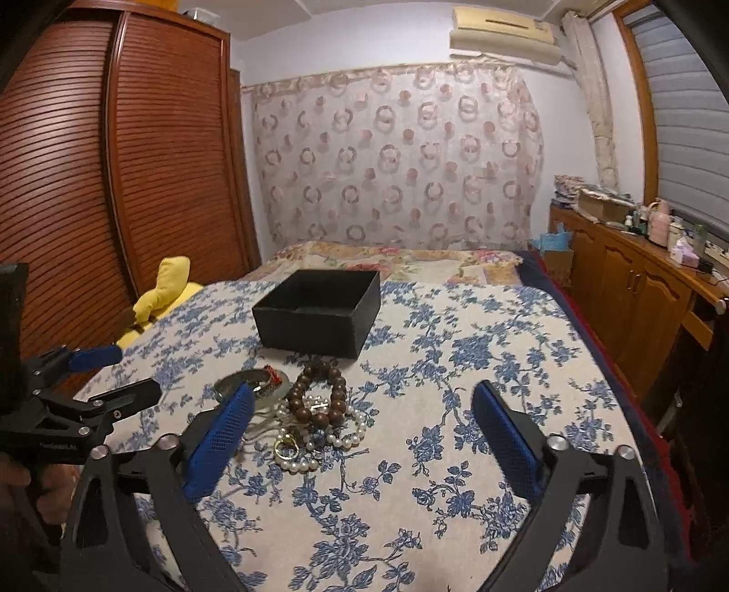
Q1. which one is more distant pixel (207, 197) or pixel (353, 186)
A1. pixel (353, 186)

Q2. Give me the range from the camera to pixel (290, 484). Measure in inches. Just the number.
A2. 7.0

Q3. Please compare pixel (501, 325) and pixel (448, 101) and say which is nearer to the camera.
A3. pixel (501, 325)

